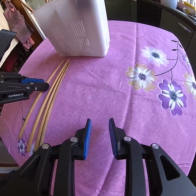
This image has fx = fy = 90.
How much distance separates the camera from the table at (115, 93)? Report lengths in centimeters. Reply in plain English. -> Measured from the camera, the table at (115, 93) is 15.5 centimeters away.
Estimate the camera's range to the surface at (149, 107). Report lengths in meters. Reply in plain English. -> The depth of the surface at (149, 107) is 0.135 meters.
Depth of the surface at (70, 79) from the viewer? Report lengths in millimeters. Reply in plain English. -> Measured from the camera, the surface at (70, 79) is 187 millimeters away.
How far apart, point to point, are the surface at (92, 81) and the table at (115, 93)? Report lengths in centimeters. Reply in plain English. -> The table at (115, 93) lies at a distance from the surface at (92, 81) of about 4.9 centimeters.
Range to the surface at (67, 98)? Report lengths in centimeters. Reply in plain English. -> The surface at (67, 98) lies at roughly 17.0 centimeters from the camera.
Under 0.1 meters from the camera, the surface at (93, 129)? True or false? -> False
